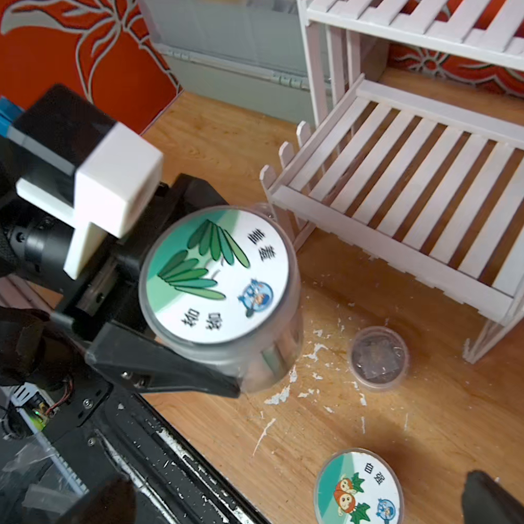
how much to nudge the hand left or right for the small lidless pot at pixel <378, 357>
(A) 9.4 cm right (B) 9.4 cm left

(A) 9.4 cm right

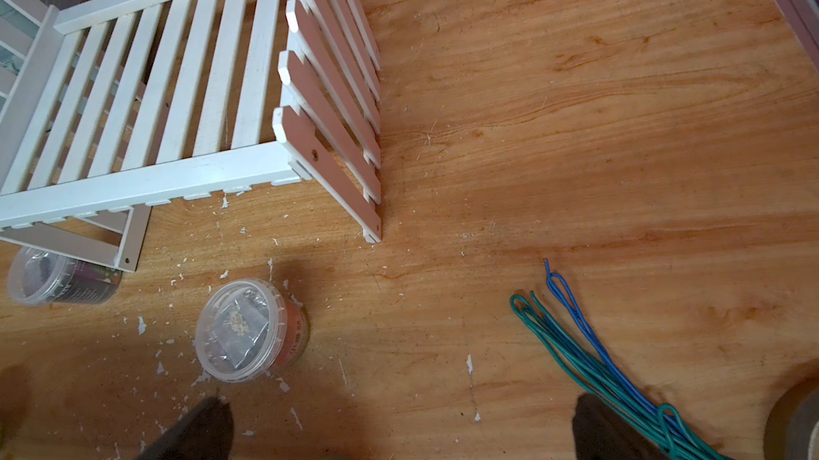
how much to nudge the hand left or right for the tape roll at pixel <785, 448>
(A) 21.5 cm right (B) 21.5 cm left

(A) 21.5 cm right

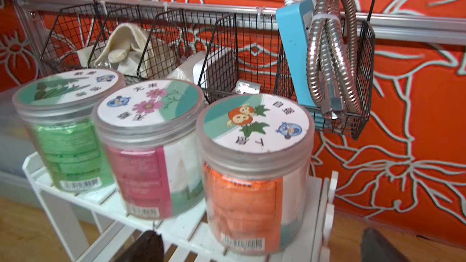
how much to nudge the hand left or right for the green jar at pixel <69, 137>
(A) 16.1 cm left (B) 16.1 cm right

(A) 16.1 cm left

